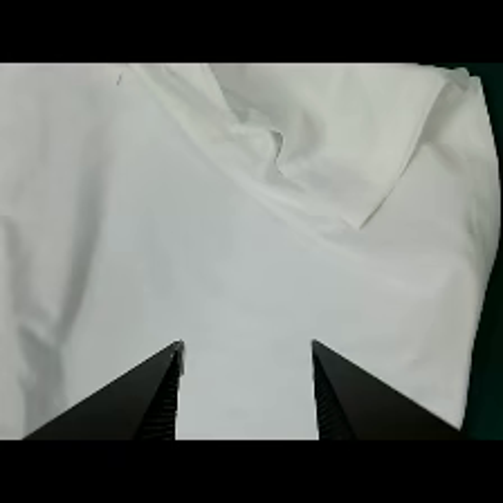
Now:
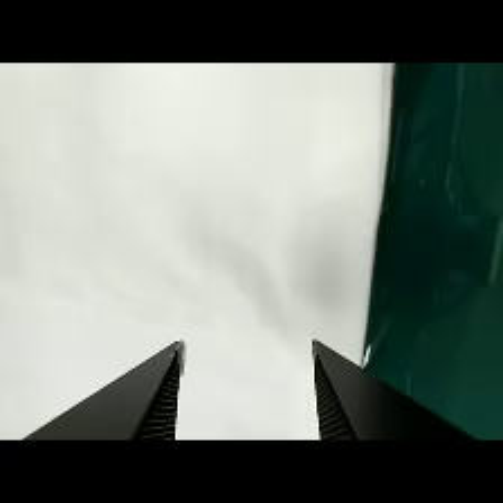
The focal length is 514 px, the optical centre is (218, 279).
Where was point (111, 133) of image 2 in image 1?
[323, 145]
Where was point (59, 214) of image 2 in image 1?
[273, 193]
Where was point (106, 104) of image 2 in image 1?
[324, 128]
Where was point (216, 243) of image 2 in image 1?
[380, 217]
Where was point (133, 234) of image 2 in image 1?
[322, 209]
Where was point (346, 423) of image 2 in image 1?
on the gripper
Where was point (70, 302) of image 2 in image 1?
[263, 255]
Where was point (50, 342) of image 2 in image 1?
[238, 285]
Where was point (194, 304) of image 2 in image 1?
[355, 259]
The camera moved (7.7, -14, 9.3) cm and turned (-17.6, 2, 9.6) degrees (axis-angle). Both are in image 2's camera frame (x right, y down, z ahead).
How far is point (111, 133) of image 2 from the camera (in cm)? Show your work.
Same point in image 1: (323, 145)
Lens distortion: small
With the camera's turn undone = (323, 145) rotated by (17.6, -2, -9.6) degrees = (277, -60)
Disparity in y = -60 - 133 = -193 px
Pixels from centre = -60 - 279 = -339 px
Depth = (focal length * move down - pixels from centre * move ahead) / disparity = (514 * (-14) - (-339) * 9.3) / (-193) = (-7196 - (-3152.7)) / (-193) = -4043.3 / (-193) = 20.9 cm
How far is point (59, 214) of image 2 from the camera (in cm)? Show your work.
Same point in image 1: (273, 193)
Lens distortion: small
With the camera's turn undone = (273, 193) rotated by (17.6, -2, -9.6) degrees = (229, 10)
Disparity in y = 10 - 214 = -204 px
Pixels from centre = 10 - 279 = -269 px
Depth = (focal length * move down - pixels from centre * move ahead) / disparity = (514 * (-14) - (-269) * 9.3) / (-204) = (-7196 - (-2501.7)) / (-204) = -4694.3 / (-204) = 23.0 cm
